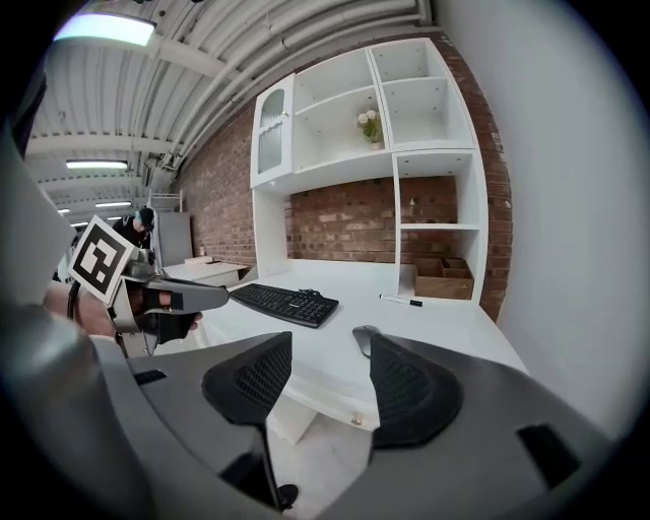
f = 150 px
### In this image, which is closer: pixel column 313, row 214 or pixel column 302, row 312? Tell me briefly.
The closer one is pixel column 302, row 312.

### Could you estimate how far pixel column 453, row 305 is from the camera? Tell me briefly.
It's roughly 39.7 cm from the lens.

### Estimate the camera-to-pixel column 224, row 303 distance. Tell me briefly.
Estimated at 18.5 cm.

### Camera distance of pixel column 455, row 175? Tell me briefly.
Somewhere near 50.0 cm.

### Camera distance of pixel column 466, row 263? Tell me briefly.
Roughly 44.3 cm.

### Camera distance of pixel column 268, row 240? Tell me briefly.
It's 86.9 cm away.

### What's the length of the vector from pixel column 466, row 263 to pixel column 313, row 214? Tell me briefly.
Estimated: 84.3 cm.

